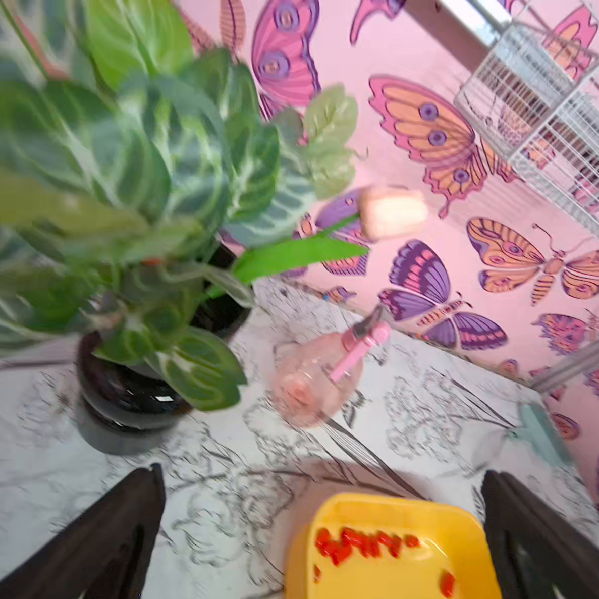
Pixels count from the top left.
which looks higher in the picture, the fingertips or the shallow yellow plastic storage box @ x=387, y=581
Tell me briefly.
In the picture, the fingertips appear higher than the shallow yellow plastic storage box @ x=387, y=581.
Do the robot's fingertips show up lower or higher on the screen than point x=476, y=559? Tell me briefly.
The robot's fingertips are higher in the image.
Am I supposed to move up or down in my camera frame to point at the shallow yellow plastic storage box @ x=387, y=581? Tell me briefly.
It's down.
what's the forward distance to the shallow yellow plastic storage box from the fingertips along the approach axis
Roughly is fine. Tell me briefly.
About 13 cm along the axis.
